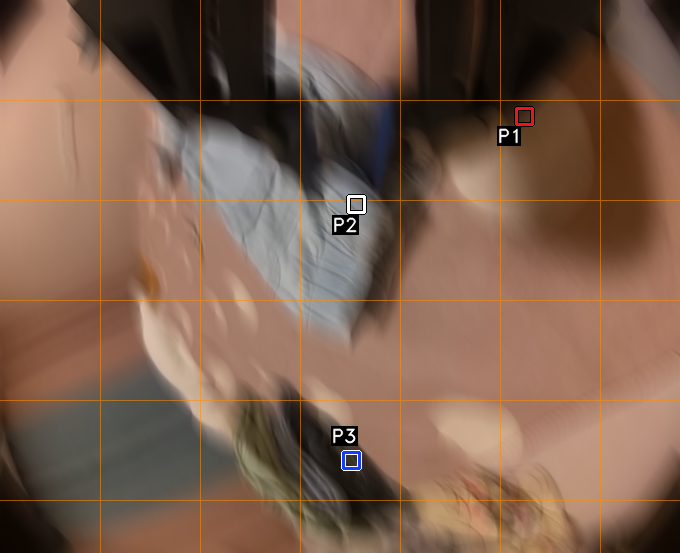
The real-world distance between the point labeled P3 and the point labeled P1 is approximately 14 inches.
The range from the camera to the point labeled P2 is 4 inches.
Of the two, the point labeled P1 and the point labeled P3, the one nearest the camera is the point labeled P1.
